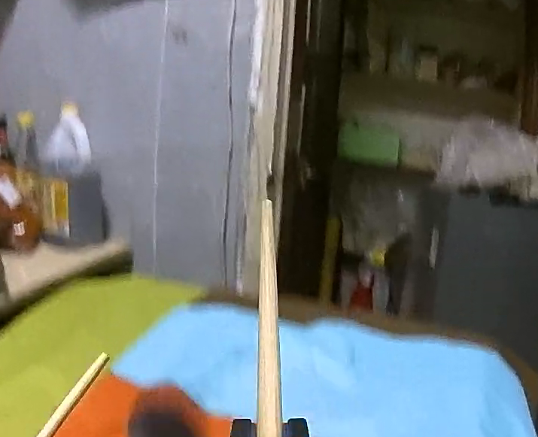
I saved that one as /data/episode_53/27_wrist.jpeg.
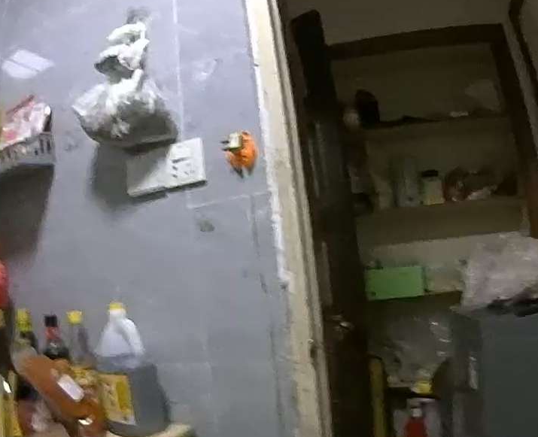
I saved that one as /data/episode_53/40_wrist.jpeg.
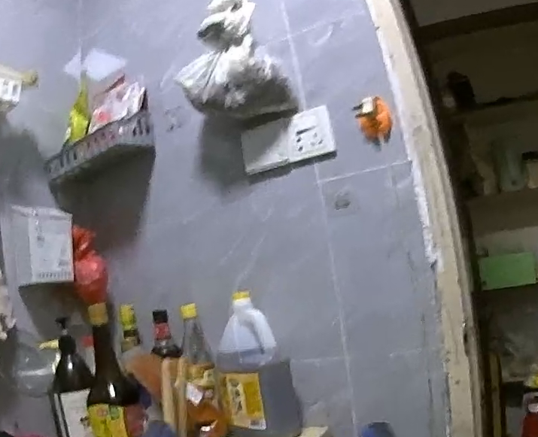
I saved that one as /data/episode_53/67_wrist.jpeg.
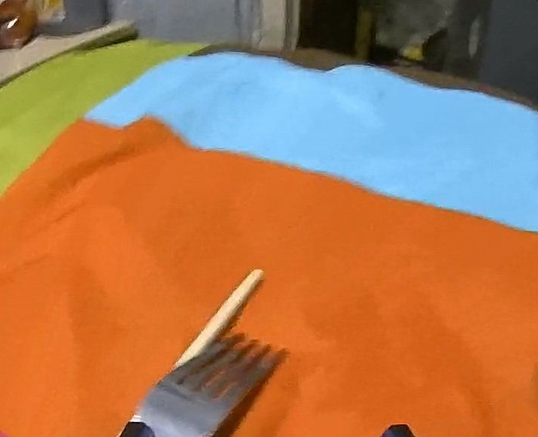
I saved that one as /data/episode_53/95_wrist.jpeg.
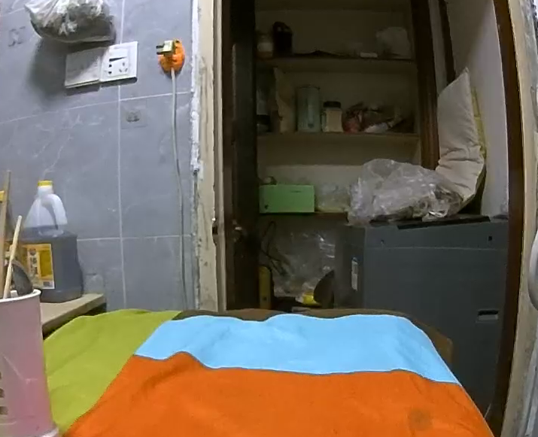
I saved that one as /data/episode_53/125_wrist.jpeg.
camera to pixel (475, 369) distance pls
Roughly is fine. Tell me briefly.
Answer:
1.3 meters, roughly.
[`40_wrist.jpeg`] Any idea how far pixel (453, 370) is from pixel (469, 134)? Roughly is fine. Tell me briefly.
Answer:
Looks like 1.1 meters.
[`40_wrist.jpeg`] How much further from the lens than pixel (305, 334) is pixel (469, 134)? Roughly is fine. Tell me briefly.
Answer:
Estimated 1.2 meters.
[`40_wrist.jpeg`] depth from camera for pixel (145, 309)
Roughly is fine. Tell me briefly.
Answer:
Approximately 0.9 meters.
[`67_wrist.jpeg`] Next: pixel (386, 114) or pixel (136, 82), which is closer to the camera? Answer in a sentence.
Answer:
Pixel (386, 114) is closest.
